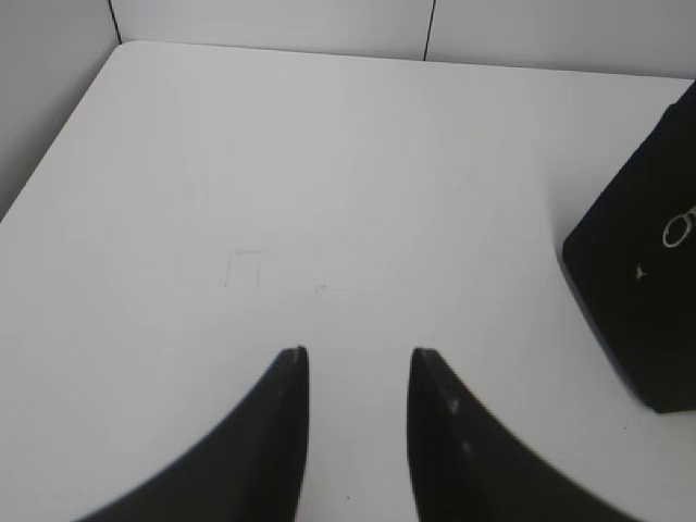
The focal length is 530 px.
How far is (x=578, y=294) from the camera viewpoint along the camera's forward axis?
45.0 cm

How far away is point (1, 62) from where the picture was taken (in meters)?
0.515

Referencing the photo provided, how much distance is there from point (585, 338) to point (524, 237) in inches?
4.44

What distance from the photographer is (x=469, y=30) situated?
2.309ft

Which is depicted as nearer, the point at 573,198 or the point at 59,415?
the point at 59,415

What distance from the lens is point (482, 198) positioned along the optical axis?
21.01 inches

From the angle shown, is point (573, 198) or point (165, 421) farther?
point (573, 198)

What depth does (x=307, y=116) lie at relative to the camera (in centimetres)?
62.4

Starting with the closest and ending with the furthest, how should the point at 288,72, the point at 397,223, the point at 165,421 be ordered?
1. the point at 165,421
2. the point at 397,223
3. the point at 288,72

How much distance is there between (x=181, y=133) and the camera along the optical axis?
596 millimetres

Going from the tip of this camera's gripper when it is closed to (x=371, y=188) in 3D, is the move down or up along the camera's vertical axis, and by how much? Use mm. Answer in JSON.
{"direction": "up", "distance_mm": 90}

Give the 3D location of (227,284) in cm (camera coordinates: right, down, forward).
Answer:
(-10.4, 3.2, 44.8)

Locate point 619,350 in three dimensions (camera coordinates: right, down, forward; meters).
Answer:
(0.201, 0.079, 0.403)

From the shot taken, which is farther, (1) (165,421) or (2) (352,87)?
(2) (352,87)

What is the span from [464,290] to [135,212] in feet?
1.023

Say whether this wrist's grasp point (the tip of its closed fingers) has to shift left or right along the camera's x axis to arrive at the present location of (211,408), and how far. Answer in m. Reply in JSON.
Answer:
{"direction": "left", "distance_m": 0.099}

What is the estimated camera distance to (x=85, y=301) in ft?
1.417

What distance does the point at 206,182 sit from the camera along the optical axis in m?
0.539

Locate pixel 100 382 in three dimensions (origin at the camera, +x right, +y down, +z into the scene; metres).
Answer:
(-0.179, 0.097, 0.384)

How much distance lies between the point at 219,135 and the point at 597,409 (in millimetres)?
453

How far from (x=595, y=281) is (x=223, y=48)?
56.4 cm

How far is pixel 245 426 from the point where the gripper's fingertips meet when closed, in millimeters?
41

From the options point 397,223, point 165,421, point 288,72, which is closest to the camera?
point 165,421

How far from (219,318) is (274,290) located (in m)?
0.050

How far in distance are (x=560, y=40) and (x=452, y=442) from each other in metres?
0.740

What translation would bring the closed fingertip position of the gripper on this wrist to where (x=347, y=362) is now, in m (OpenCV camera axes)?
(-0.005, 0.055, 0.279)

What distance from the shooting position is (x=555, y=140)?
60.3 centimetres
